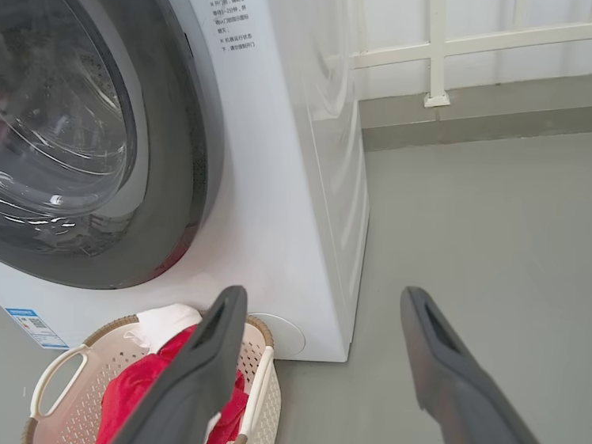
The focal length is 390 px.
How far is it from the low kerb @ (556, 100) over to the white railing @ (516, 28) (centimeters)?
approximately 24 cm

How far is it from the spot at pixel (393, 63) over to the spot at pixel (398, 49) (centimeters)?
approximately 8 cm

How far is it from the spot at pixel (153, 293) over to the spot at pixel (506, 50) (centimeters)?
approximately 123 cm

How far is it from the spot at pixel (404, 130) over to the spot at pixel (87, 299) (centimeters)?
approximately 91 cm

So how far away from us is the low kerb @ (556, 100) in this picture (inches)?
approximately 41 in

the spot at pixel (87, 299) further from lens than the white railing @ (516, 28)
nope

